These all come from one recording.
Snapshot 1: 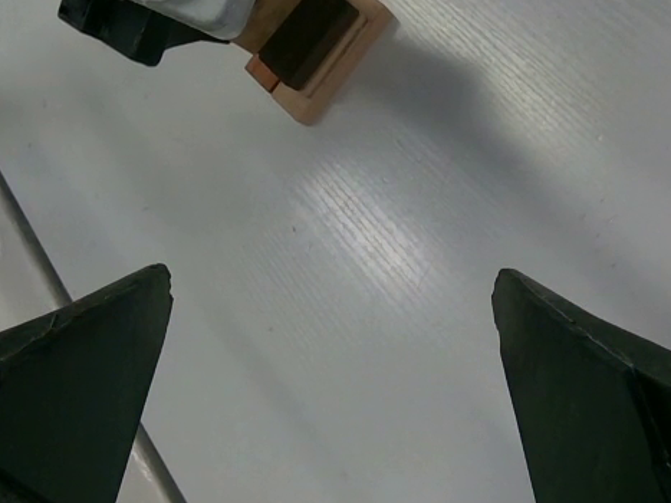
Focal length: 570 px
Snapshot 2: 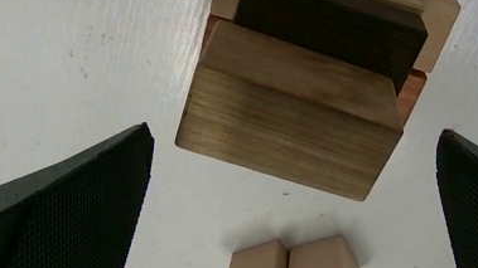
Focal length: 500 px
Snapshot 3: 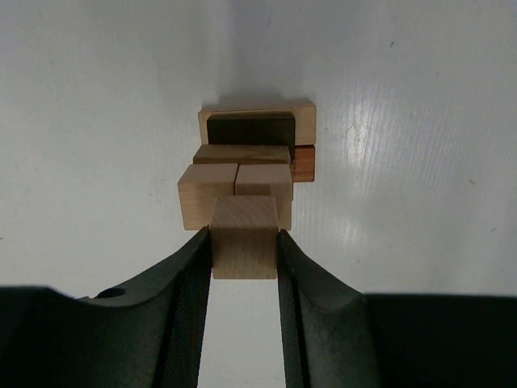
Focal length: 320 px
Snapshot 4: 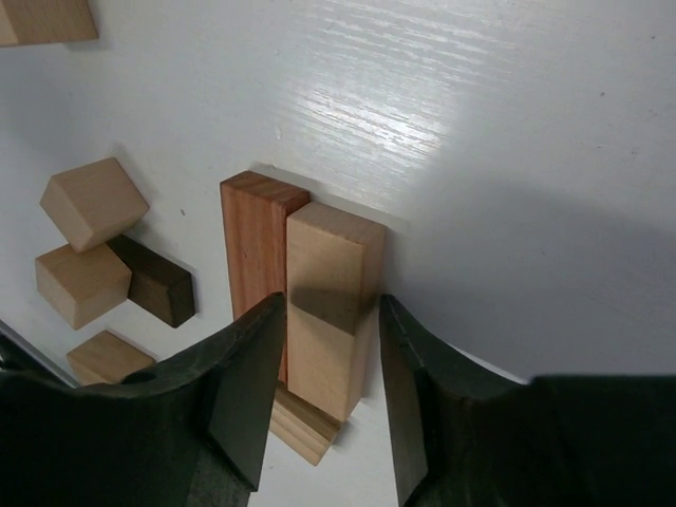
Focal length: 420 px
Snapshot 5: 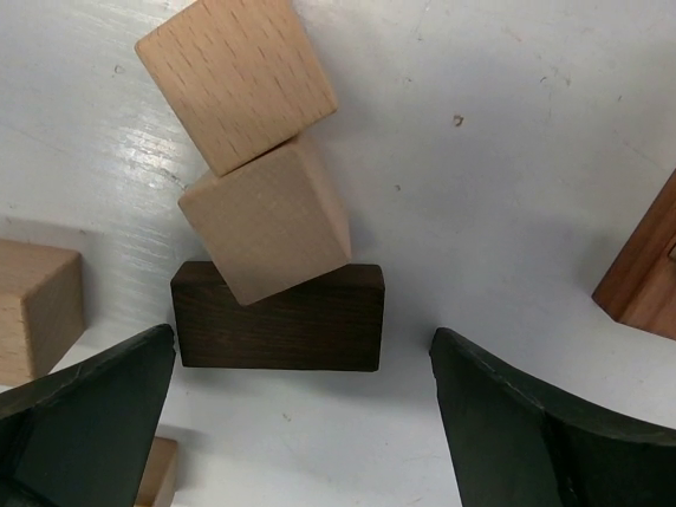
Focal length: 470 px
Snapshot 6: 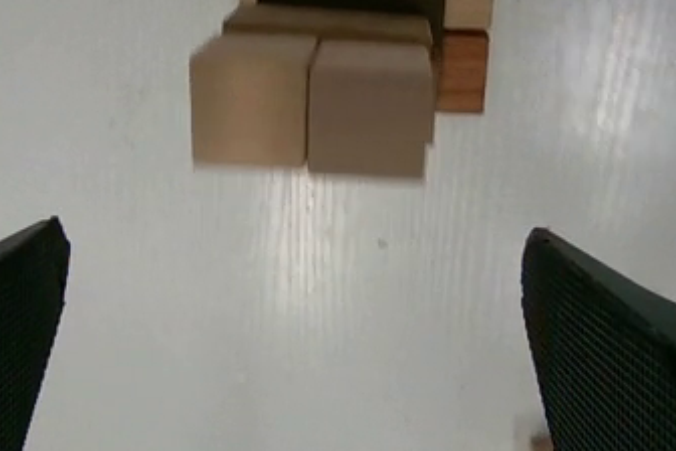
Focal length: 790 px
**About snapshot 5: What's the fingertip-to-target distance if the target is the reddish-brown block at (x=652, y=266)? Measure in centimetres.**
Approx. 10.1 cm

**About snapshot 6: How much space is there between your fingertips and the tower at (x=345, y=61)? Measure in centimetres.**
Approx. 6.4 cm

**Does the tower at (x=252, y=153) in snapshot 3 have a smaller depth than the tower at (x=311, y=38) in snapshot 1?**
Yes

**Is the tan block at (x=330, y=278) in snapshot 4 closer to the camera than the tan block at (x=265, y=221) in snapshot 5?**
No

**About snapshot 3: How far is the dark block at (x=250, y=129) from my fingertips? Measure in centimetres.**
Approx. 8.8 cm

